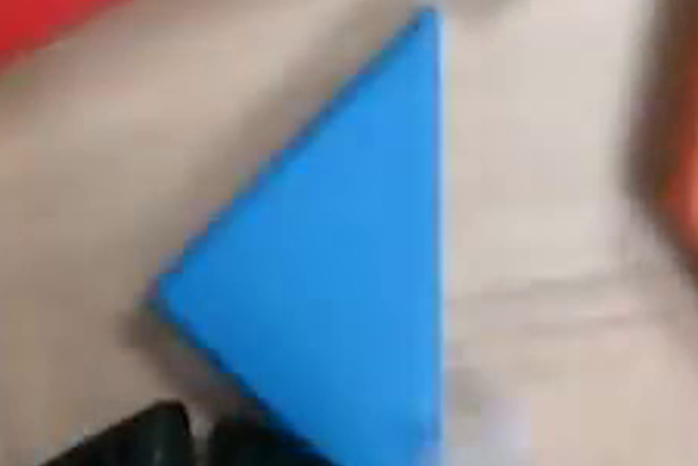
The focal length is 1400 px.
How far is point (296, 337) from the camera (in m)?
0.12
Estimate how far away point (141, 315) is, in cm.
13.2
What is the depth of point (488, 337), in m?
0.13
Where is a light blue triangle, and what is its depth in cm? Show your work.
Location: (305, 293)
Edges: (172, 268), (438, 268)
Size in pixels = 438 - 172 = 266 px
True size ~ 2.4 cm
Distance from the camera = focal length * true size / size in pixels = 1400 * 2.4 / 266 = 12.6 cm
